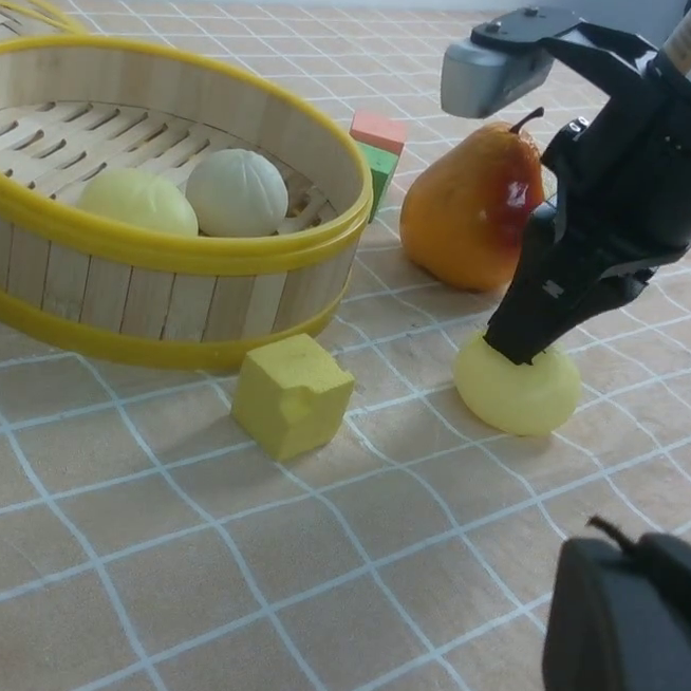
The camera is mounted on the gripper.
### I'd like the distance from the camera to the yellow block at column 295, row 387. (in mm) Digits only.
387

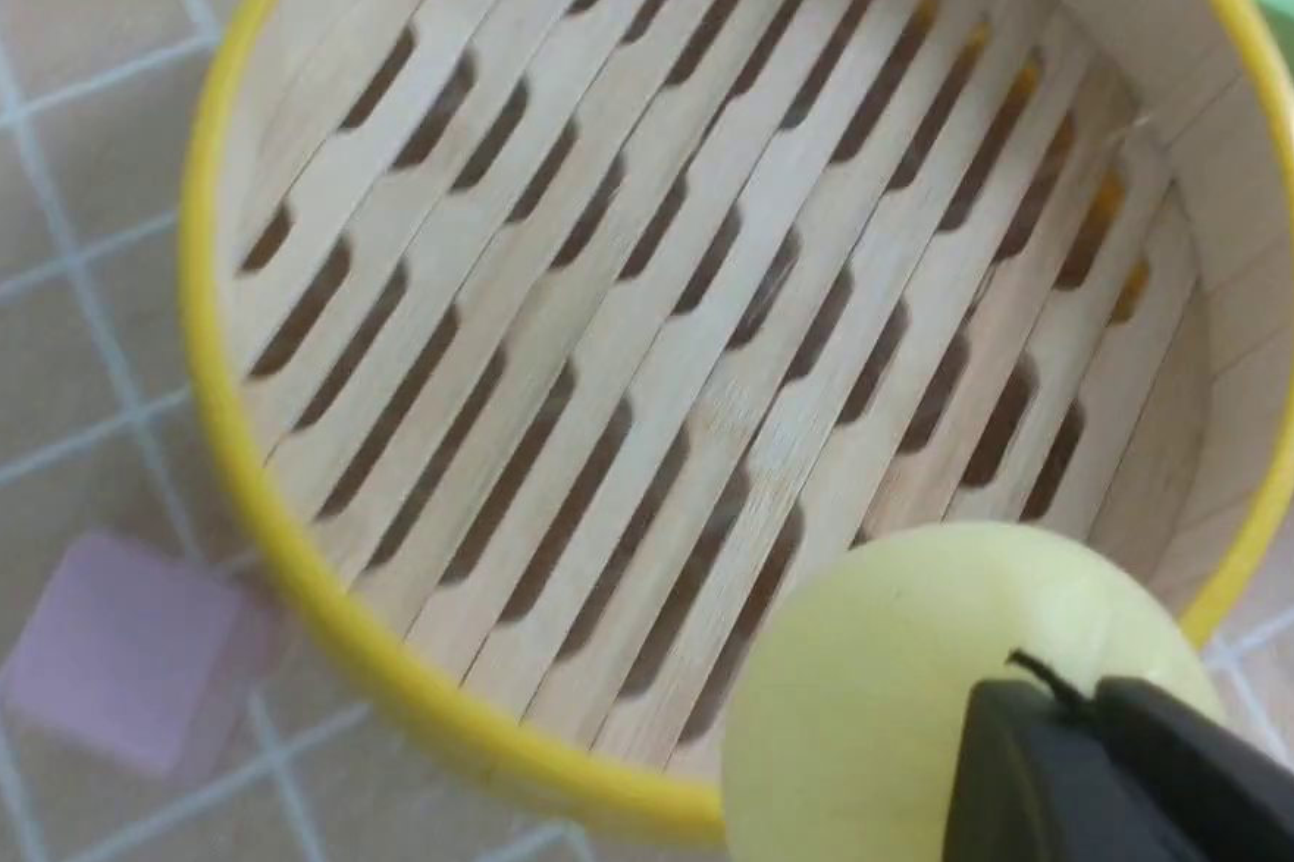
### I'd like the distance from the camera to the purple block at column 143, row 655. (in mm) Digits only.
240

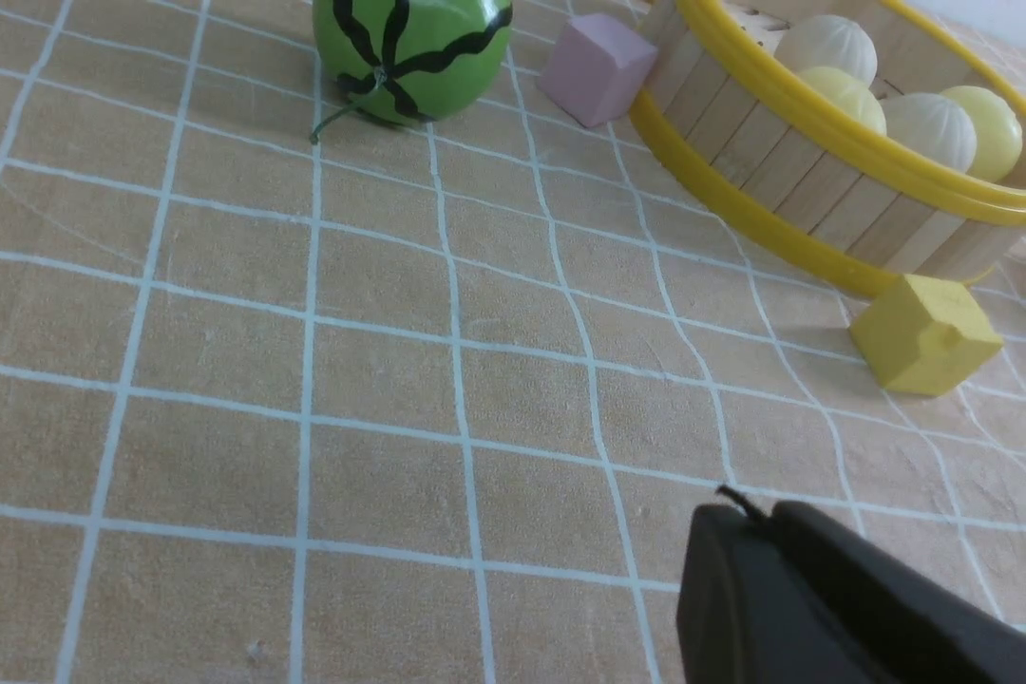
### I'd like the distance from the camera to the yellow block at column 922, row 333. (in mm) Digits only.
340

